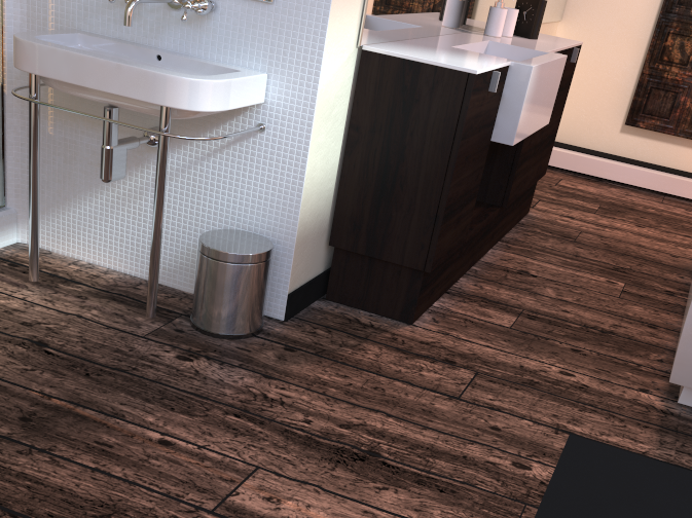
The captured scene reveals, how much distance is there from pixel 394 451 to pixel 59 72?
1.35 meters

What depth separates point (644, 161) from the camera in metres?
5.66

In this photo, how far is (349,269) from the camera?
3070 mm

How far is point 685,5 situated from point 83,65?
398cm

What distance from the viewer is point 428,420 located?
244cm

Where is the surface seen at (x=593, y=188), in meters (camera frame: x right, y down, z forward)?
(1.47, -0.42, 5.36)

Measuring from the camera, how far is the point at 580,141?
5.79m

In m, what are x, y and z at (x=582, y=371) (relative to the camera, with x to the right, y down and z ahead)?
(0.76, 0.36, 2.88)

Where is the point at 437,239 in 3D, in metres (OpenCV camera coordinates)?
(0.29, -0.06, 2.89)

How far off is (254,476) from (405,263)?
3.55ft

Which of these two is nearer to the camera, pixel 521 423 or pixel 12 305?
pixel 521 423

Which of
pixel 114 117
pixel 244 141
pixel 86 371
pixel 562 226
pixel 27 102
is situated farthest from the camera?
pixel 562 226

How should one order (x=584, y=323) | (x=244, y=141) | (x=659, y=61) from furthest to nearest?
(x=659, y=61), (x=584, y=323), (x=244, y=141)

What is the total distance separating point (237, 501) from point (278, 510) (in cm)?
9

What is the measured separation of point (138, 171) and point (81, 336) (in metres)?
0.60

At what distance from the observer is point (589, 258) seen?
13.3ft

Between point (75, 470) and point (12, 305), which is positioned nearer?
point (75, 470)

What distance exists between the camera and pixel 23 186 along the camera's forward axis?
10.4 feet

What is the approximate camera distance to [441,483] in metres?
2.16

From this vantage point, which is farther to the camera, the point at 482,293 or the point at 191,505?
the point at 482,293

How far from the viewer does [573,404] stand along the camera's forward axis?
2647mm

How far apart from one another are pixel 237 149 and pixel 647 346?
5.15 feet

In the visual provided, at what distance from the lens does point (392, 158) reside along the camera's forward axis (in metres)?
2.87
